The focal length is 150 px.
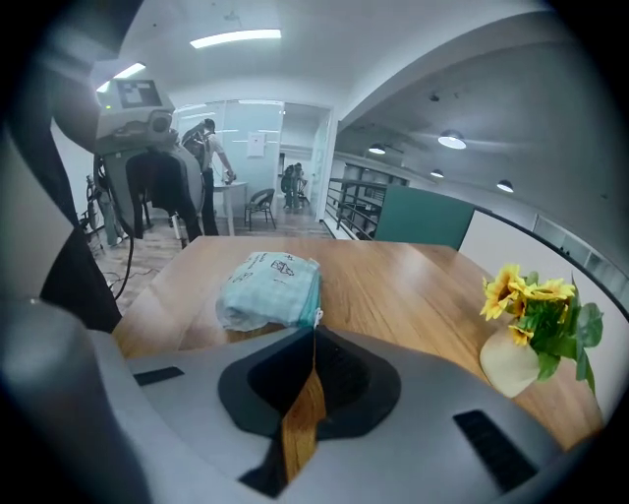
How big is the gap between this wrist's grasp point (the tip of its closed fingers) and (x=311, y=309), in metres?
0.044

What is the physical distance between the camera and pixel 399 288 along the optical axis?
10.83 inches

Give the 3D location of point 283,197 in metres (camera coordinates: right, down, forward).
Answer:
(-0.889, -1.557, 3.961)

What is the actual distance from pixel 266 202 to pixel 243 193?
593 millimetres

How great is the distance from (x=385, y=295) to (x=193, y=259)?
0.412 m

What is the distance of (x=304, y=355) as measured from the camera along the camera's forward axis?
0.069m

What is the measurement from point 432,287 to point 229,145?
3.366m

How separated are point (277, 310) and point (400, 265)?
1.126 feet

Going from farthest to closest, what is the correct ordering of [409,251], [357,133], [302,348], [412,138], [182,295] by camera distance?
[357,133]
[412,138]
[409,251]
[182,295]
[302,348]

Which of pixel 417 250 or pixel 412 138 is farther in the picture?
pixel 412 138

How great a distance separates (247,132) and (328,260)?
3.142 m

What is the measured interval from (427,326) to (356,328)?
4.91 inches

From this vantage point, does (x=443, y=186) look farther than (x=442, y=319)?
Yes

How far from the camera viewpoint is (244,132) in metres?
2.134

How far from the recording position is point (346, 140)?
4.038 metres

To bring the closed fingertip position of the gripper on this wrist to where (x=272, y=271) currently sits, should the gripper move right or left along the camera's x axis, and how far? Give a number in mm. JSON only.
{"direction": "left", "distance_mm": 45}

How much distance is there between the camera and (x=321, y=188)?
3.279 meters

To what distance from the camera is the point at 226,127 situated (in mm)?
1996

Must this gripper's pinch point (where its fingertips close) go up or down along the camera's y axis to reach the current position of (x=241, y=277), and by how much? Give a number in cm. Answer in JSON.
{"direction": "up", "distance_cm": 2.4}

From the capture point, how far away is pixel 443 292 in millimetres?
270

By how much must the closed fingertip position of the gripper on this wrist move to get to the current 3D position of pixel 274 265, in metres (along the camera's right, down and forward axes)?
(-0.046, -0.037, 0.083)

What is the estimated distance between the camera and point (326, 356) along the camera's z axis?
0.216 ft

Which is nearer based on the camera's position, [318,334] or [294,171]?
[318,334]

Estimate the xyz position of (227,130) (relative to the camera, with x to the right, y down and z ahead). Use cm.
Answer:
(-161.1, -225.1, 202.9)

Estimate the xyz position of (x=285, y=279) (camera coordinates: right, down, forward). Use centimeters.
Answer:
(-3.6, 3.1, 17.4)

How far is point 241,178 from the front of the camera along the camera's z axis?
99.32 inches

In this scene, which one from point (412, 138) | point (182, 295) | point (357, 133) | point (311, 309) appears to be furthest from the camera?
point (357, 133)
